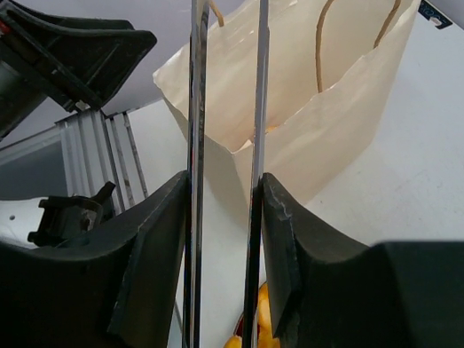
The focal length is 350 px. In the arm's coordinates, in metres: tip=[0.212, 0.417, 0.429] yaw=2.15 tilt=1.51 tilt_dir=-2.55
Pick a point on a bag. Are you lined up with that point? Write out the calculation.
Bag: at (333, 60)
Going straight down, the gripper lands at: (281, 323)
Gap right in the image ≈ 0.105 m
Gap up in the image ≈ 0.317 m
Image right, in the arm's axes = (cos(yaw), sin(yaw)) = (cos(2.15), sin(2.15)) = (-0.547, 0.837)
Image up, in the arm's axes = (-sin(yaw), cos(yaw)) = (-0.837, -0.547)
Move = gap right · image right + gap up · image up = 0.105 · (-0.547, 0.837) + 0.317 · (-0.837, -0.547) = (-0.323, -0.086) m
New position = tip + move = (0.212, 0.417) + (-0.323, -0.086) = (-0.111, 0.331) m
Distance to move = √((-0.323)² + (-0.086)²) = 0.334 m
Lined up (within 0.02 m)? 0.334 ≥ 0.02, so no
